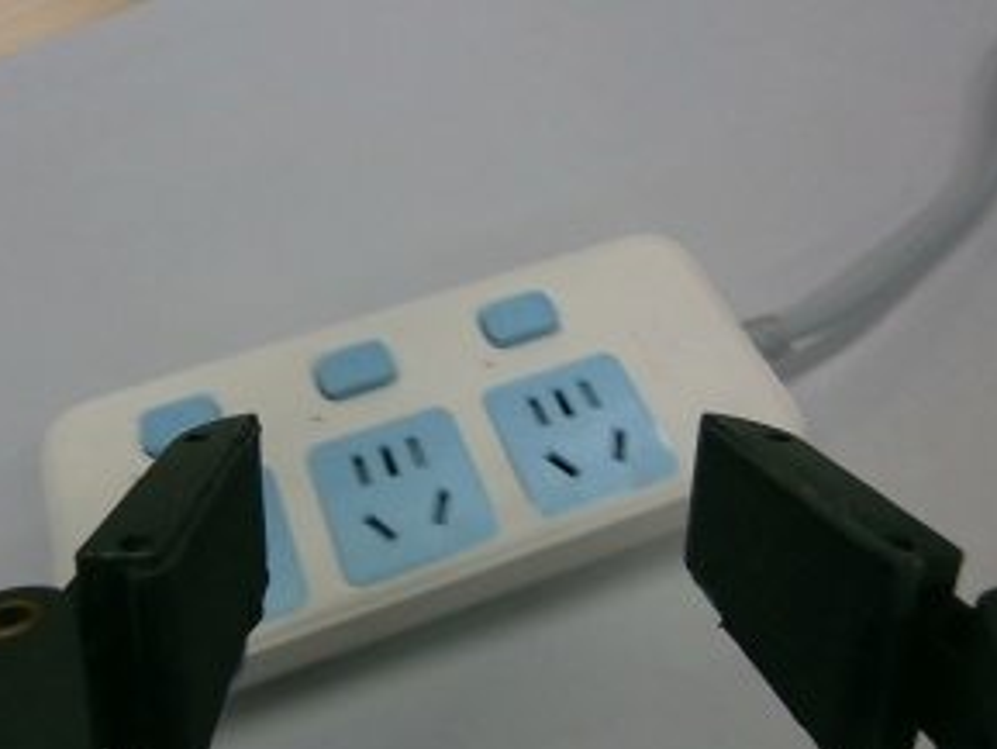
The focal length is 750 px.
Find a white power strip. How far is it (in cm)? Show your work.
Pixel: (481, 415)
Edges: (369, 320), (464, 605)
Span in pixels = √((464 − 369)² + (605 − 320)²) = 300 px
Actual span ≈ 7.2 cm
Depth = focal length × actual span ÷ span in pixels = 750 × 7.2 ÷ 300 = 18.0 cm
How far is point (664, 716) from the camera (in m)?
0.17
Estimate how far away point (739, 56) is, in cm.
29.1
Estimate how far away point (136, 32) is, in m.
0.30
